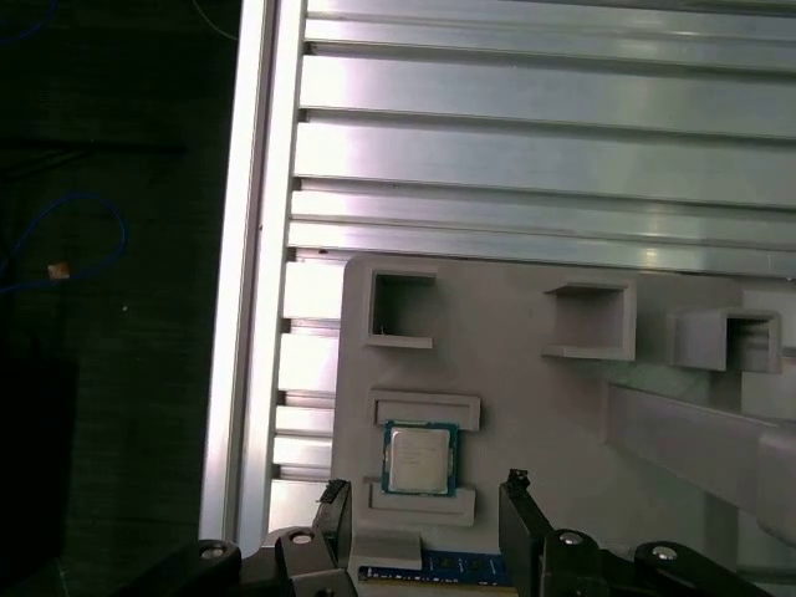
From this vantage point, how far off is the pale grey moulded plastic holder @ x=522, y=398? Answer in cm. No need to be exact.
26 cm
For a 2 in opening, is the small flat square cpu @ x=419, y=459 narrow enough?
yes
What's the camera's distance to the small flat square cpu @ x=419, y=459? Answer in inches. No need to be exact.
10 in
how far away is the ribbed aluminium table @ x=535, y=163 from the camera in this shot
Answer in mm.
278 mm
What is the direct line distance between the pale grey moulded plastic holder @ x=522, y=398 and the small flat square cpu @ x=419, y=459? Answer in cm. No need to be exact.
6 cm
